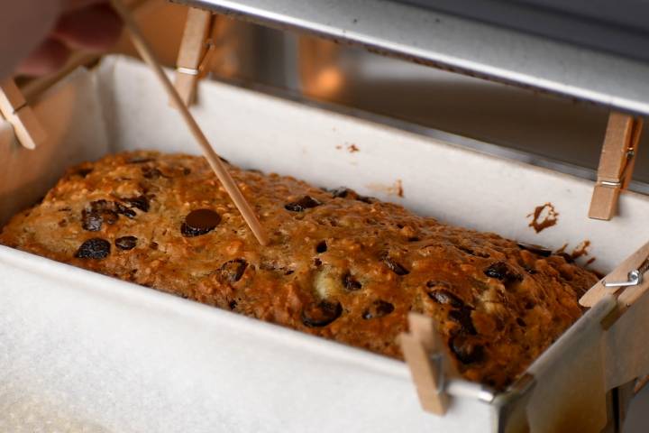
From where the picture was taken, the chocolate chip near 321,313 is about seventy-two centimetres away.
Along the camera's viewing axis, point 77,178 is eighty-four centimetres out.
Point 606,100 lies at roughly fifty-four centimetres from the camera.
